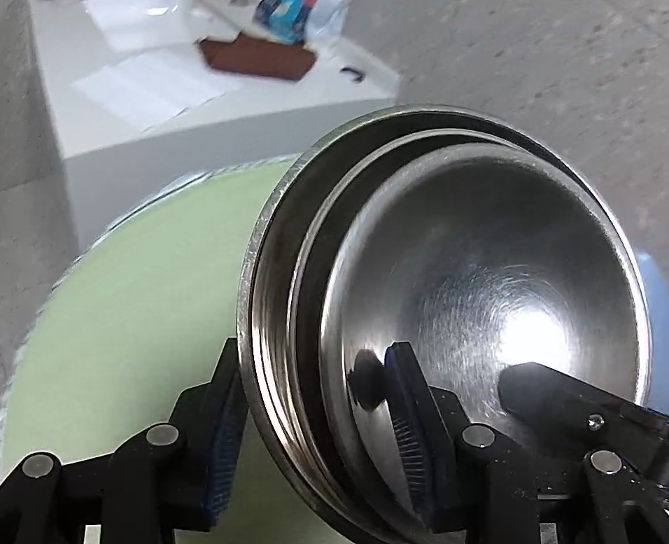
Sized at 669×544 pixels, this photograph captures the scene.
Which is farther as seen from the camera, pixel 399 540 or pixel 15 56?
pixel 15 56

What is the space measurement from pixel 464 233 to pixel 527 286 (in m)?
0.037

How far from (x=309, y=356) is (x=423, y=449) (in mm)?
43

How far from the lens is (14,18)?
0.950 m

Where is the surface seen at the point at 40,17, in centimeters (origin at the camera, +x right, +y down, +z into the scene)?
(-67.1, -56.9, 69.0)

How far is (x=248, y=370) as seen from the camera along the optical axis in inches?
4.09

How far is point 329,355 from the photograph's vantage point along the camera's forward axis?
0.374 ft

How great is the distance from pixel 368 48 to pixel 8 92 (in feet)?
4.250

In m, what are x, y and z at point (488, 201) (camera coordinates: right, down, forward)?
(0.055, -0.024, 0.145)

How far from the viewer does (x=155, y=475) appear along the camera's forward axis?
0.218 ft

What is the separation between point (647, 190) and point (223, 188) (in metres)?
0.521

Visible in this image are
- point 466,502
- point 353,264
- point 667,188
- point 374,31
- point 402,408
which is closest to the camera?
point 466,502

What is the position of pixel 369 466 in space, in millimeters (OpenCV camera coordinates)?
(10, 53, 110)

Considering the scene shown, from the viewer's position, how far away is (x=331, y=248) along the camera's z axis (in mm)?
120

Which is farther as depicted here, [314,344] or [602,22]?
[602,22]

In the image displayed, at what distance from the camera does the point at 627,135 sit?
1.523 feet

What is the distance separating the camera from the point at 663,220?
0.445 metres

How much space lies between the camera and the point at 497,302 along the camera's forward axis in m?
0.152

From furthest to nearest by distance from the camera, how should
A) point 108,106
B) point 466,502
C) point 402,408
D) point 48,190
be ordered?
point 48,190 → point 108,106 → point 402,408 → point 466,502

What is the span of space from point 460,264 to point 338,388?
2.46 inches

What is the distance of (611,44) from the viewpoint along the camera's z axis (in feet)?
1.478

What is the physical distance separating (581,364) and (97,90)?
2.277 feet

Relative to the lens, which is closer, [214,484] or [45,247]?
[214,484]
